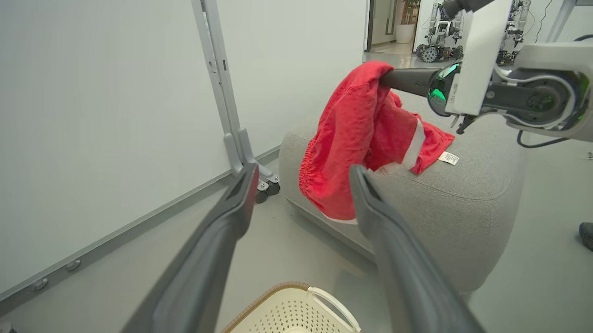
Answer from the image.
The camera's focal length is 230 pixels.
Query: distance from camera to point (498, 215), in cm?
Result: It's roughly 37 cm from the lens.
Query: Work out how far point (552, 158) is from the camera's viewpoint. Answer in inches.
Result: The depth is 39 in.
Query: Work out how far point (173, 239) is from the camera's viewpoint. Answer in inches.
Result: It's about 29 in away.
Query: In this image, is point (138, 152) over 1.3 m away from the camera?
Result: nope
